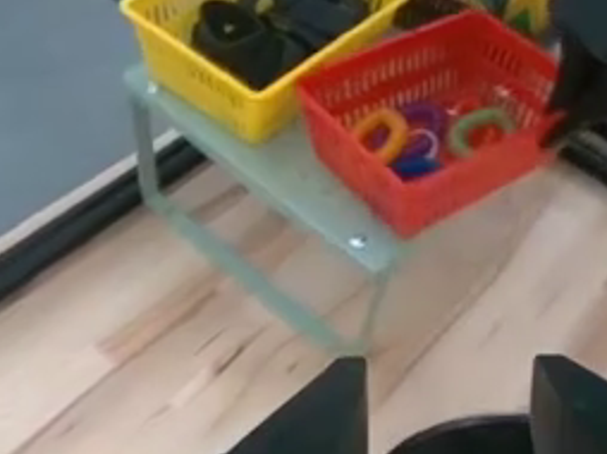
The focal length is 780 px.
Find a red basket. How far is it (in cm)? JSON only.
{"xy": [464, 65], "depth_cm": 50.9}
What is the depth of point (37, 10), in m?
1.977
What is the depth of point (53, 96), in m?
1.809
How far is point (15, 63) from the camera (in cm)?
185.1
